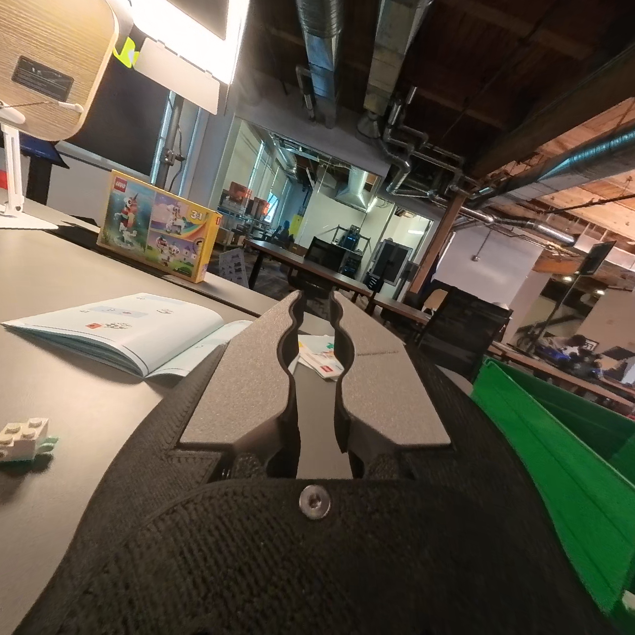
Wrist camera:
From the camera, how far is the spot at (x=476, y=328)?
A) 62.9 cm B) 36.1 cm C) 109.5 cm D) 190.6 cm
D
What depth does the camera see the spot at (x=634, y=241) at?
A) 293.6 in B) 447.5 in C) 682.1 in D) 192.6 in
D
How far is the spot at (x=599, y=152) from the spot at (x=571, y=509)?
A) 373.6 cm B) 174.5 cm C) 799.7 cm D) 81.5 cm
A
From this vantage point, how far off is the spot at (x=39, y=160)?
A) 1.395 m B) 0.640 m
A
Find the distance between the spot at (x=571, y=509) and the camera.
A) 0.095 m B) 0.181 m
B
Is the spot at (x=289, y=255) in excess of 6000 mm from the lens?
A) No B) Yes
A
